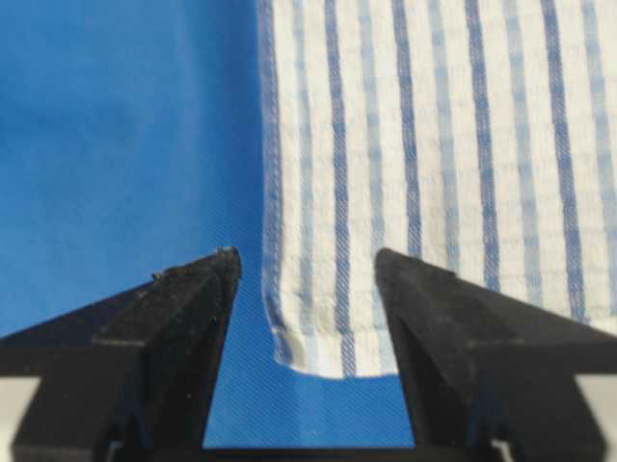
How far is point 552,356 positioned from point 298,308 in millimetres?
153

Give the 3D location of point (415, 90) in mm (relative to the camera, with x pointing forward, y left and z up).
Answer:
(231, -40, 56)

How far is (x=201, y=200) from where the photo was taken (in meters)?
0.229

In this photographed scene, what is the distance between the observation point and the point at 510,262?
0.720 feet

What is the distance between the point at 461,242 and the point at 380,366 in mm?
52

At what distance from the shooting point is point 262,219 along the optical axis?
231 mm

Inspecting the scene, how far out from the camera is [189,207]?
0.229m

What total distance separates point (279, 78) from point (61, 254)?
0.106 meters

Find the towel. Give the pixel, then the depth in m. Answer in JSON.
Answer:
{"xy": [434, 144], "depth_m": 0.228}

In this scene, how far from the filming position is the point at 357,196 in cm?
23.1

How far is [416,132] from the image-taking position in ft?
0.751

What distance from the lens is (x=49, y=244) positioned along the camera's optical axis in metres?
0.240

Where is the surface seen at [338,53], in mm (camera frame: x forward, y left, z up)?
(238, -12, 71)

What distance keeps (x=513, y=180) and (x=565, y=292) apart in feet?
0.139

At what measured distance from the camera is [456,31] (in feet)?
0.758
